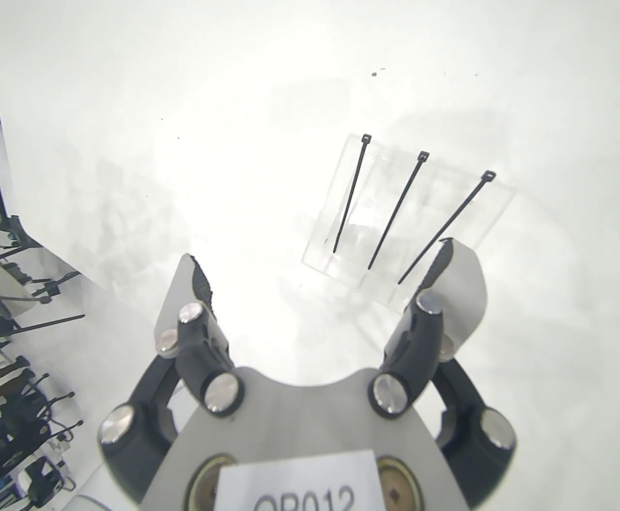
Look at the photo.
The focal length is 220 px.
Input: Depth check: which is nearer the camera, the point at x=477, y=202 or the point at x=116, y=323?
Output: the point at x=477, y=202
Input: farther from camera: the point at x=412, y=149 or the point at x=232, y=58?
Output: the point at x=232, y=58
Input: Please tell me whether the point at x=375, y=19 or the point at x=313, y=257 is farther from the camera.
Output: the point at x=313, y=257
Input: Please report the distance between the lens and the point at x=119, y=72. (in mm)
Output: approx. 220 millimetres
